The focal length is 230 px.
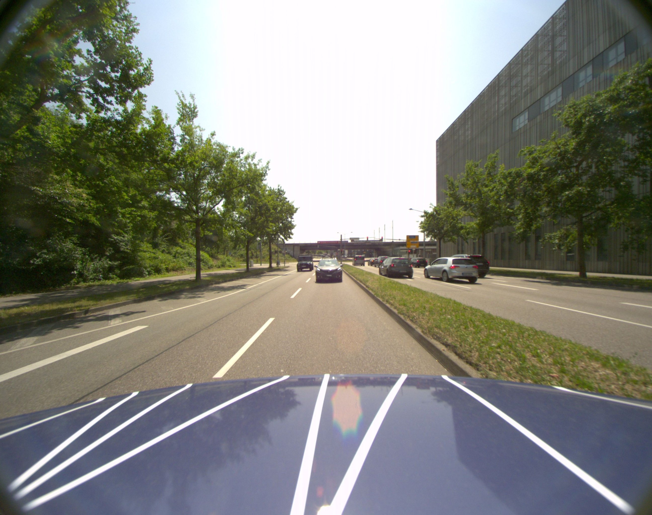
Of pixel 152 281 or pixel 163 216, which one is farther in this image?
pixel 152 281

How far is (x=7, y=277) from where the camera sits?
1036 cm

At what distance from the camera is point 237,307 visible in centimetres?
817

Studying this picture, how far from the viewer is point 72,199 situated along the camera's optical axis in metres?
13.3

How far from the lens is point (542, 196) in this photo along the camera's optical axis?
17780 millimetres

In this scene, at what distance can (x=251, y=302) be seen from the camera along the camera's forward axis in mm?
8976

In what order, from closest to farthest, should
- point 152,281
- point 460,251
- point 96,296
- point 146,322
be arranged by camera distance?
point 146,322 < point 96,296 < point 152,281 < point 460,251

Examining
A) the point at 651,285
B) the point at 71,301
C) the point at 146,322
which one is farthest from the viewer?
the point at 651,285

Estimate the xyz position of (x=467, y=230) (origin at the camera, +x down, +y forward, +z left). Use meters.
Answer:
(-3.64, 28.05, -17.22)

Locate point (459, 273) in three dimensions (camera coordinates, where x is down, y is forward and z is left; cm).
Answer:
(73, 1238, -718)

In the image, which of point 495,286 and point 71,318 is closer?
point 71,318

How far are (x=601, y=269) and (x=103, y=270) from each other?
39.2 meters

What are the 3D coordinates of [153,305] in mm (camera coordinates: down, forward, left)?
(1770, 8926, 6791)

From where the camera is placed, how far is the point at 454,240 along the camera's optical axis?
124 feet

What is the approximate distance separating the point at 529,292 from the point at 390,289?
6.71m

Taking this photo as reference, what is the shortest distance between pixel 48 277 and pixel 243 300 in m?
11.6

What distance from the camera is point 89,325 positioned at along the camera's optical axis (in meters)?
6.36

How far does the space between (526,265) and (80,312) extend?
1494 inches

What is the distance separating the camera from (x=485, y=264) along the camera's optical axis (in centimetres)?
1622

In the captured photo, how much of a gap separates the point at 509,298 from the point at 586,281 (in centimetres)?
1083

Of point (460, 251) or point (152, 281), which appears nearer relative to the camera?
point (152, 281)

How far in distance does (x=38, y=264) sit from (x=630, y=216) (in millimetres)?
32441

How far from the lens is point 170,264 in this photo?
2162 centimetres
